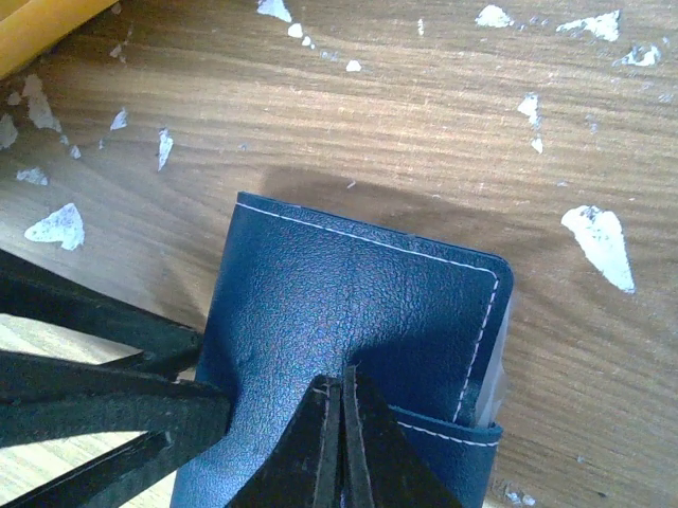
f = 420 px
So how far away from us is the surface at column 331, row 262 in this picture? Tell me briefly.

From the lens, the surface at column 331, row 262 is about 0.100 m away.

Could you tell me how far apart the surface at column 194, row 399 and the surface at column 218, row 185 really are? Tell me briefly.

Straight-line distance, the surface at column 194, row 399 to the surface at column 218, row 185: 0.068 m.

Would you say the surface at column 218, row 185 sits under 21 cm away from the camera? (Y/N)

Y

